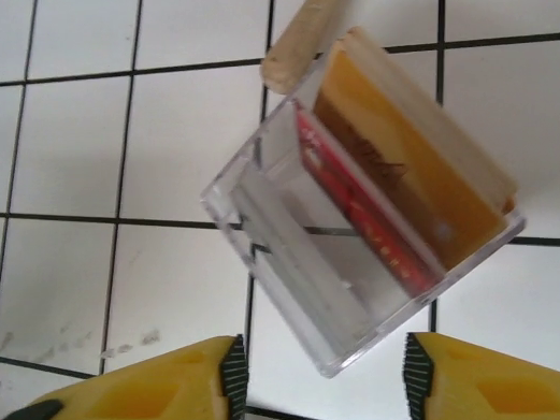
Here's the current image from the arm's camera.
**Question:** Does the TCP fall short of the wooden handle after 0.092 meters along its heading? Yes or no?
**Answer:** Yes.

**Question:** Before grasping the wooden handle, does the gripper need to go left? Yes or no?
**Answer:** Yes.

